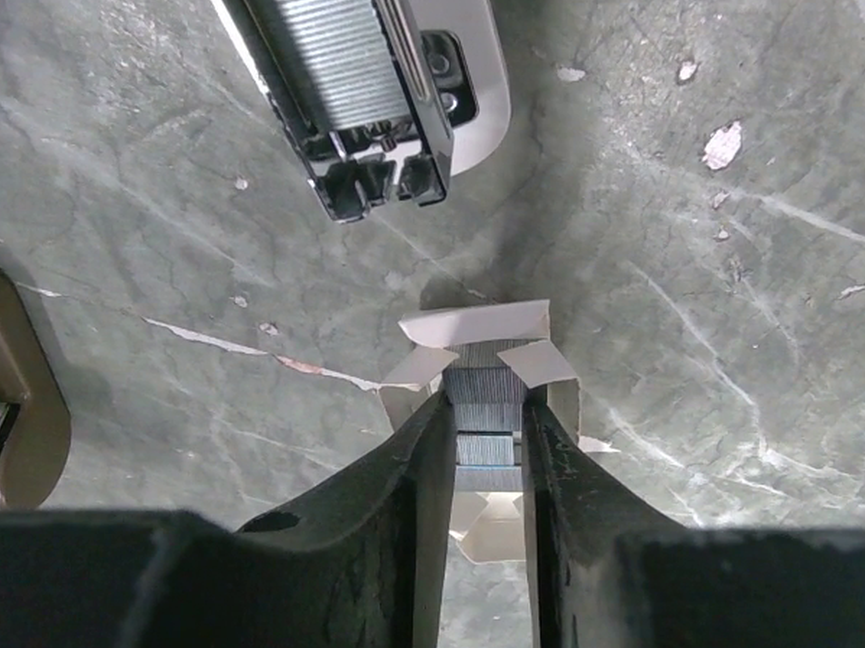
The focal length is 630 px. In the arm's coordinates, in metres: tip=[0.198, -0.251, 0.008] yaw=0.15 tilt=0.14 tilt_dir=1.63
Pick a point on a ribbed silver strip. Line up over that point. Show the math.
Ribbed silver strip: pixel (329, 19)
Going straight down, the gripper lands at: (488, 403)
Offset right in the picture: about -0.013 m
Offset up in the picture: about 0.094 m
Picture right, in the arm's axes = (cos(yaw), sin(yaw)) = (cos(0.15), sin(0.15)) = (0.989, 0.149)
Picture up, in the arm's axes = (-sin(yaw), cos(yaw)) = (-0.149, 0.989)
Move = offset right * picture right + offset up * picture up = -0.013 * (0.989, 0.149) + 0.094 * (-0.149, 0.989) = (-0.027, 0.091) m
Target = tip + move = (0.198, -0.251) + (-0.027, 0.091) = (0.171, -0.160) m
Length of the move = sqrt((-0.027)^2 + 0.091^2) = 0.095 m
Lined up before the move (within 0.02 m)? 0.095 >= 0.02, so no
